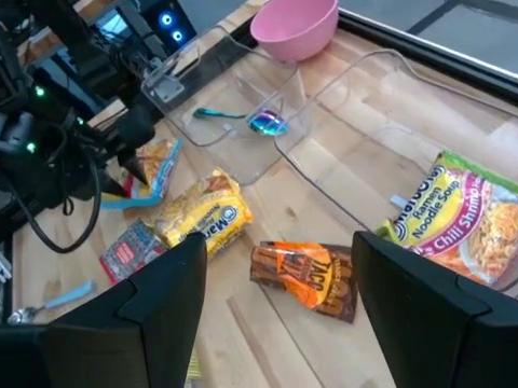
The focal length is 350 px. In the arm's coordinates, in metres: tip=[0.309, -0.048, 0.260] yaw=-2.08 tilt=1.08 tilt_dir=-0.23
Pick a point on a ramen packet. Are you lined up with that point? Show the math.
Ramen packet: pixel (473, 217)
Where the gripper would land if lowered straight down: (407, 385)
Gap right in the image ≈ 0.090 m
Gap up in the image ≈ 0.118 m
Image right, in the arm's axes = (cos(yaw), sin(yaw)) = (cos(-2.08), sin(-2.08)) = (-0.487, -0.873)
Image up, in the arm's axes = (-sin(yaw), cos(yaw)) = (0.873, -0.487)
Move = gap right × image right + gap up × image up = 0.090 × (-0.487, -0.873) + 0.118 × (0.873, -0.487) = (0.059, -0.136) m
Goal = tip + move = (0.309, -0.048) + (0.059, -0.136) = (0.368, -0.184) m
Distance to move = √(0.059² + (-0.136)²) = 0.148 m
Lined up (within 0.02 m)? 0.148 ≥ 0.02, so no
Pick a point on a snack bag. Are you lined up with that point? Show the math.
Snack bag: pixel (208, 210)
Where the gripper would land if lowered straight down: (407, 385)
Gap right in the image ≈ -0.183 m
Gap up in the image ≈ 0.203 m
Image right, in the arm's axes = (cos(yaw), sin(yaw)) = (cos(-2.08), sin(-2.08)) = (-0.487, -0.873)
Image up, in the arm's axes = (-sin(yaw), cos(yaw)) = (0.873, -0.487)
Move = gap right × image right + gap up × image up = -0.183 × (-0.487, -0.873) + 0.203 × (0.873, -0.487) = (0.266, 0.061) m
Goal = tip + move = (0.309, -0.048) + (0.266, 0.061) = (0.575, 0.013) m
Distance to move = √(0.266² + 0.061²) = 0.273 m
Lined up (within 0.02 m)? 0.273 ≥ 0.02, so no
